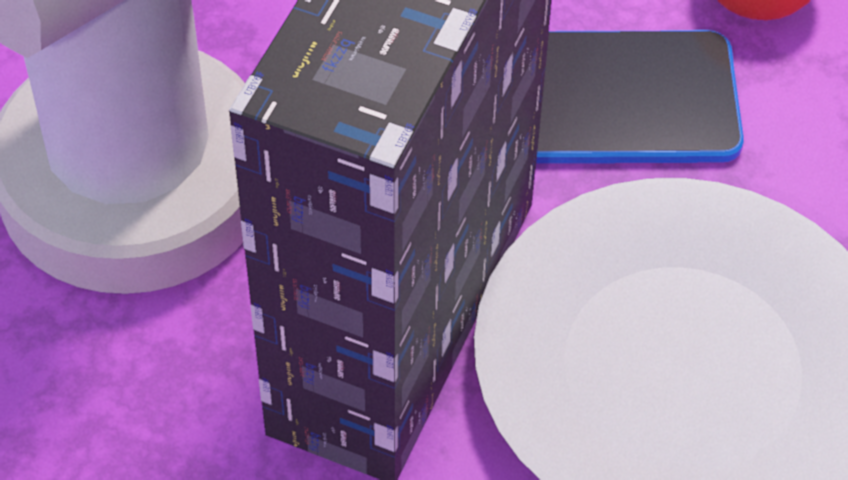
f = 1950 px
| measured depth of point column 389, row 441 (cm) | 77.6 |
| measured depth of the plate at pixel column 670, row 338 (cm) | 84.4 |
| measured depth of point column 145, row 52 (cm) | 77.1 |
| measured depth of point column 800, row 338 (cm) | 84.3 |
